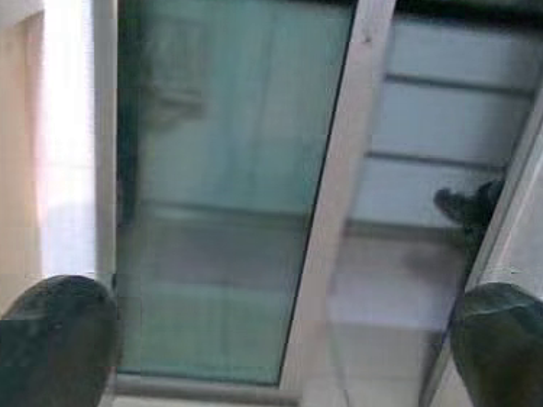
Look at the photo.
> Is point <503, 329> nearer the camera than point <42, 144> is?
yes
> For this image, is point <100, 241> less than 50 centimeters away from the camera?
no
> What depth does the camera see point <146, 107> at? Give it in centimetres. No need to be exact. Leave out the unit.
90
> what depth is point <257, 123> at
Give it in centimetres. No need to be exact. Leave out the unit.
94
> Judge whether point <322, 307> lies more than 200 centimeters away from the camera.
no
